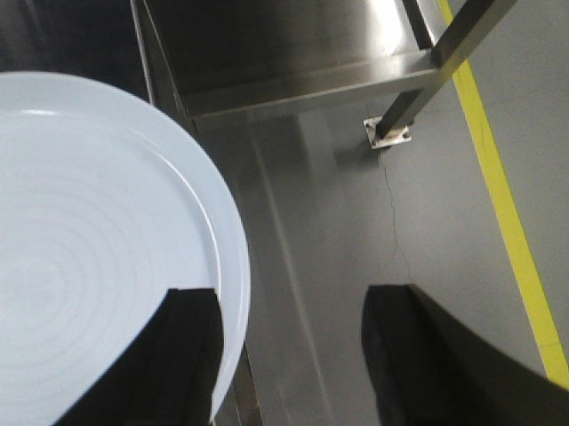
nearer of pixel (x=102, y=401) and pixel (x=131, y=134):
pixel (x=102, y=401)
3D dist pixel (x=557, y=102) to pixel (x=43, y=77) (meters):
1.368
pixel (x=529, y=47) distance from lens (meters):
1.256
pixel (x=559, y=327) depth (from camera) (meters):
1.075
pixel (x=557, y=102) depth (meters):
1.226
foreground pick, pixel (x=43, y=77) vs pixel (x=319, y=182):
pixel (x=43, y=77)
